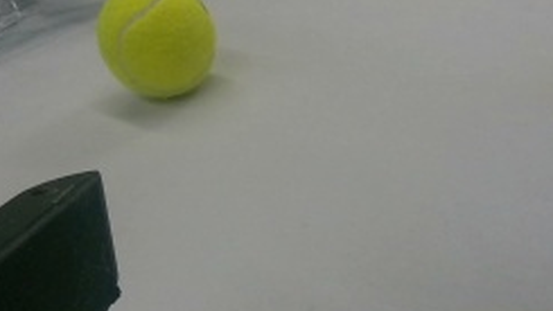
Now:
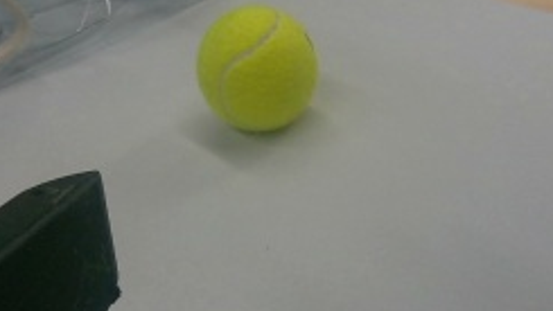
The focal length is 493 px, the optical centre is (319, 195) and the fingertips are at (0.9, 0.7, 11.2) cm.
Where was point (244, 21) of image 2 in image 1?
out of view
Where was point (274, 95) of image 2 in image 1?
[172, 54]
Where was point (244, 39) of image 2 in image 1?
[136, 3]
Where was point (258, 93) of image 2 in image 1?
[156, 52]
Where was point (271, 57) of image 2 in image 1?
[164, 17]
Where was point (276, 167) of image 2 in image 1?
[183, 124]
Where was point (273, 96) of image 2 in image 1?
[171, 55]
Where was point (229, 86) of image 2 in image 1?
[126, 49]
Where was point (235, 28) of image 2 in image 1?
out of view
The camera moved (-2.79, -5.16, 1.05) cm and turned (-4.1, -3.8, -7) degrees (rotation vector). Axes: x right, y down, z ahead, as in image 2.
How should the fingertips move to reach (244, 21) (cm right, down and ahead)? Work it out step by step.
Same point in image 1: out of view, so can't triangulate
Estimated depth ≈ 24.7 cm
Right of the camera = (x - centre x) × depth / focal length = (244 - 319) × 24.7 / 493 = -3.8 cm
Down from the camera = (y - centre y) × depth / focal length = (21 - 195) × 24.7 / 493 = -8.7 cm
Offset = (right, down, depth) - fingertips = (-3.8, -8.7, 24.7) - (0.9, 0.7, 11.2) = (-4.7, -9.4, 13.5) cm
If I closed now, would that point be between the fingertips? no
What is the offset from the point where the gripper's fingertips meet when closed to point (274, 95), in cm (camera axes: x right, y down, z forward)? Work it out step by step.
Same point in image 1: (172, 54)
Lens distortion: small
With the camera's turn undone = (172, 54) rotated by (4.1, 3.8, 7) degrees = (224, 3)
Shift in y = 3 - 95 = -92 px
Pixels from centre = 3 - 195 = -192 px
Depth = (focal length × move down - pixels from centre × move ahead) / shift = (493 × (-5.16) - (-192) × 1.05) / (-92) = (-2543.88 - (-201.6)) / (-92) = -2342.28 / (-92) = 25.5 cm
Right of the camera = (x - centre x) × depth / focal length = (274 - 319) × 25.5 / 493 = -2.3 cm
Down from the camera = (y - centre y) × depth / focal length = (95 - 195) × 25.5 / 493 = -5.2 cm
Offset = (right, down, depth) - fingertips = (-2.3, -5.2, 25.5) - (0.9, 0.7, 11.2) = (-3.2, -5.9, 14.3) cm
If I closed now, would that point be between the fingertips? no
